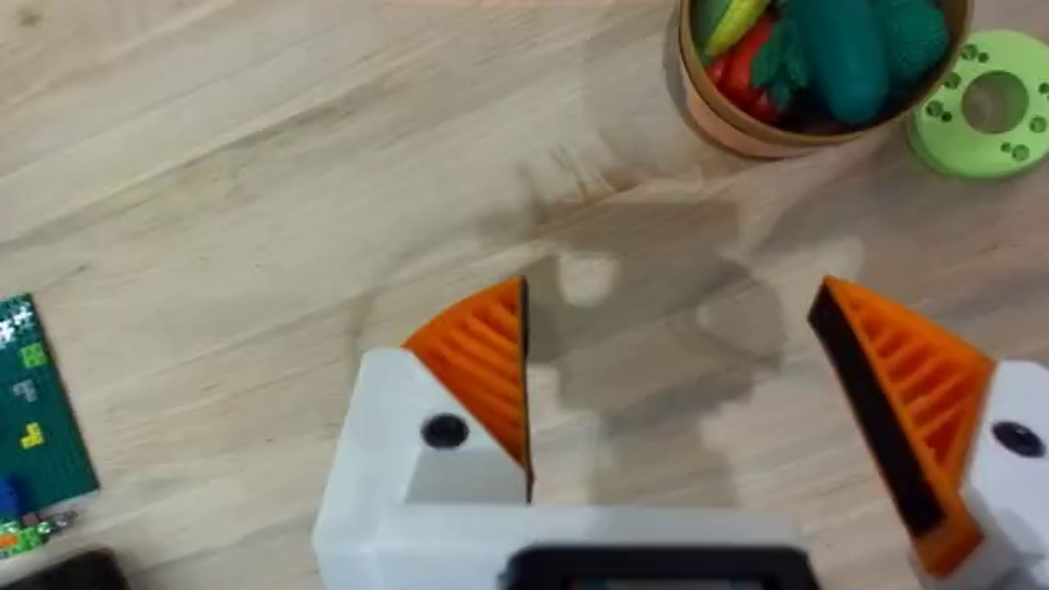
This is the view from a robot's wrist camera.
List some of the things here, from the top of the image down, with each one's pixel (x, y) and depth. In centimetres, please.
1. teal toy vegetable: [915, 33]; 28.7 cm
2. teal toy vegetable: [843, 45]; 27.7 cm
3. teal toy vegetable: [781, 68]; 31.3 cm
4. red toy vegetable: [730, 72]; 33.6 cm
5. round wooden bowl: [713, 113]; 34.1 cm
6. light green plastic ring: [940, 133]; 36.8 cm
7. dark green board: [41, 446]; 45.8 cm

